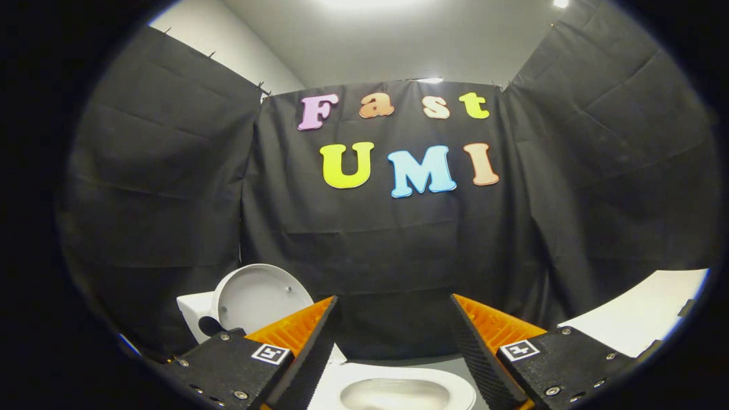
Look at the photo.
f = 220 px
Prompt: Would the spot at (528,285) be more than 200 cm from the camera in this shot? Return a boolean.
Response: false

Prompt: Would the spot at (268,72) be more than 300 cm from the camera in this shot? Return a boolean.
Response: false

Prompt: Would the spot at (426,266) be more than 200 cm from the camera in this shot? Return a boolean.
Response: false

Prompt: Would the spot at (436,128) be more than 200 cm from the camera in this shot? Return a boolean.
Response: false

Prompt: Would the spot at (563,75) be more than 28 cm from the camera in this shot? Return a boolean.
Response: true

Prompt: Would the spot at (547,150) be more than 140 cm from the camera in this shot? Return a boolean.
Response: false

